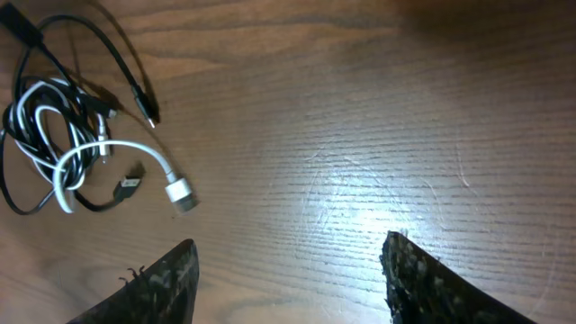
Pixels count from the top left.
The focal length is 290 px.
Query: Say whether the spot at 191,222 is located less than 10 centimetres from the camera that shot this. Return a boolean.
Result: false
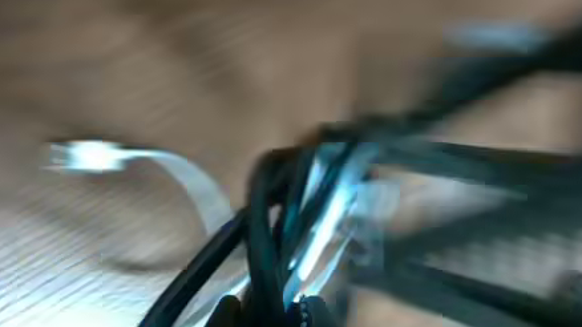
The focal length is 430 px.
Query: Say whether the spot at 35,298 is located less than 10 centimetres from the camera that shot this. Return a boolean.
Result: false
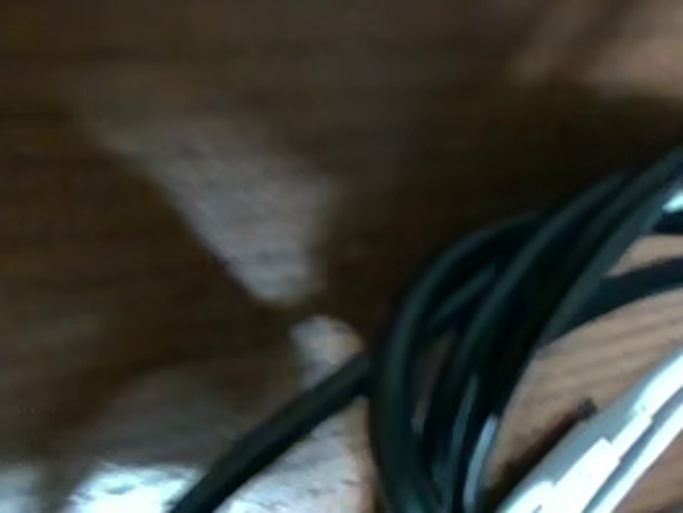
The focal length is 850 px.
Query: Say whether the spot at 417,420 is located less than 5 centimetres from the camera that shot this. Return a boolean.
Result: false
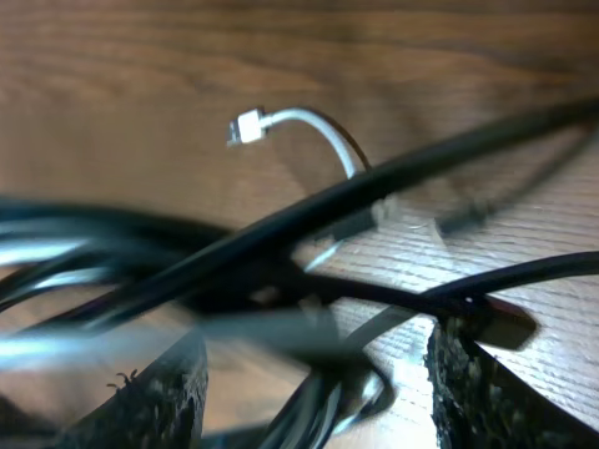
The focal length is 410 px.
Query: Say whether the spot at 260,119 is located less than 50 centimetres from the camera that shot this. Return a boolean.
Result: true
